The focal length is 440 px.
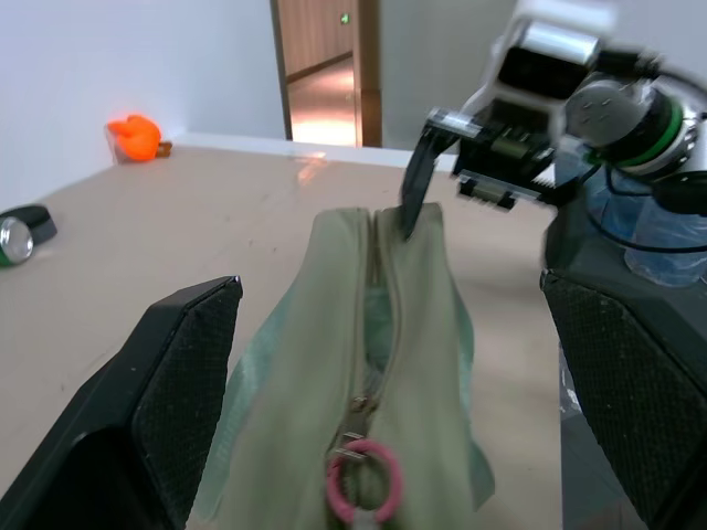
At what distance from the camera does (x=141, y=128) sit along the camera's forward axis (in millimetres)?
804

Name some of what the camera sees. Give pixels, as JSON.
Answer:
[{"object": "pinkish cord", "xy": [363, 494]}]

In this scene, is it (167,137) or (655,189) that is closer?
(655,189)

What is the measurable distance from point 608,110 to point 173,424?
299 mm

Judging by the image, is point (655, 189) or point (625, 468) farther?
point (655, 189)

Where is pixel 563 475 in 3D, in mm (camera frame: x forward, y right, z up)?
(301, 145, -146)

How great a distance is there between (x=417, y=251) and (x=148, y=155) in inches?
27.80

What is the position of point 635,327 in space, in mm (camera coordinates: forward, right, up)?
(69, 45, -10)

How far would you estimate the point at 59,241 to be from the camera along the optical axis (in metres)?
0.567

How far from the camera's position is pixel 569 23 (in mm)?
205

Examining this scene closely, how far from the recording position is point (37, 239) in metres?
0.552

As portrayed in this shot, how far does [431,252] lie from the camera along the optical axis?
27.4cm

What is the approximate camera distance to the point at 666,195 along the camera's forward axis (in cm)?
33.1

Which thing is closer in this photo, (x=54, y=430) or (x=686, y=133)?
(x=54, y=430)

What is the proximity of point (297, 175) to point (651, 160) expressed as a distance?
0.523 m

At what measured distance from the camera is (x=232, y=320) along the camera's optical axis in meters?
0.097

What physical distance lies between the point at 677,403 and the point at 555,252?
220 mm

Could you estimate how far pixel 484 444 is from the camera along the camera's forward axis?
11.49 inches
